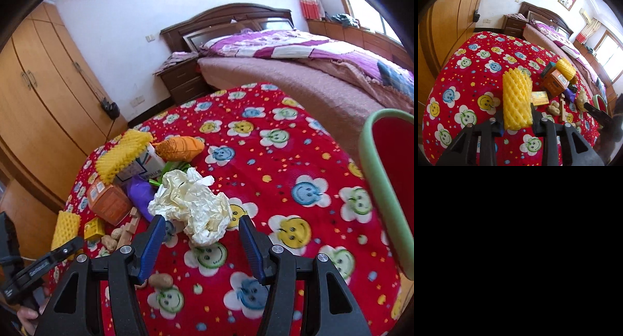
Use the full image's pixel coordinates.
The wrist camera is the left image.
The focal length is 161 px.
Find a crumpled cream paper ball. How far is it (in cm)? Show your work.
Position in the image: (193, 199)
Opposite edges: (182, 222), (212, 178)
Size in the image = sqrt((212 - 182)**2 + (222 - 178)**2) = 53 px
Real size ~ 4.4 cm
Depth = focal length * real size / size in the image = 161 * 4.4 / 53 = 13.4 cm
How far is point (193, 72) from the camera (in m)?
1.411
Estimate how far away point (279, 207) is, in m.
0.128
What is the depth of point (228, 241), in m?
0.129
